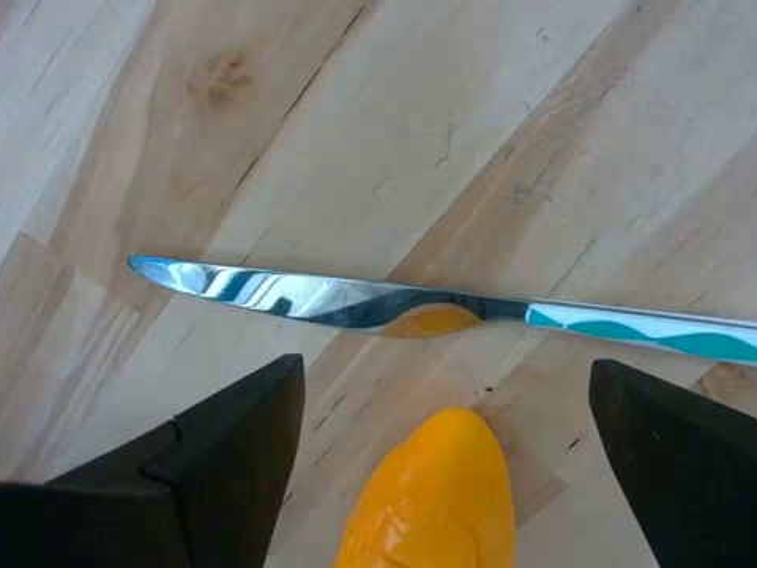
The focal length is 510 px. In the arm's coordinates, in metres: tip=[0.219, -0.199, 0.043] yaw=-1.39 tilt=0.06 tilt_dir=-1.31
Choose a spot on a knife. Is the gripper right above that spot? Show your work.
Knife: at (524, 313)
Where the gripper would land: (430, 309)
Gap right in the picture ≈ 0.026 m
Gap up in the picture ≈ 0.000 m
Picture right, in the arm's axes = (cos(yaw), sin(yaw)) = (cos(-1.39), sin(-1.39)) = (0.180, -0.984)
Picture up, in the arm's axes = (-sin(yaw), cos(yaw)) = (0.984, 0.180)
Move = gap right × picture right + gap up × picture up = 0.026 × (0.180, -0.984) + 0.000 × (0.984, 0.180) = (0.005, -0.026) m
New position = tip + move = (0.219, -0.199) + (0.005, -0.026) = (0.224, -0.225) m
Distance to move = √(0.005² + (-0.026)²) = 0.026 m
Lined up (within 0.02 m)? 0.026 ≥ 0.02, so no
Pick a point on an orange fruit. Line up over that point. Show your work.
Orange fruit: at (429, 493)
Where the gripper would land: (430, 309)
Gap right in the picture ≈ -0.003 m
Gap up in the picture ≈ -0.034 m
Picture right, in the arm's axes = (cos(yaw), sin(yaw)) = (cos(-1.39), sin(-1.39)) = (0.180, -0.984)
Picture up, in the arm's axes = (-sin(yaw), cos(yaw)) = (0.984, 0.180)
Move = gap right × picture right + gap up × picture up = -0.003 × (0.180, -0.984) + (-0.034) × (0.984, 0.180) = (-0.034, -0.003) m
New position = tip + move = (0.219, -0.199) + (-0.034, -0.003) = (0.185, -0.202) m
Distance to move = √((-0.034)² + (-0.003)²) = 0.034 m
Lined up before moving (within 0.02 m)? 0.034 ≥ 0.02, so no
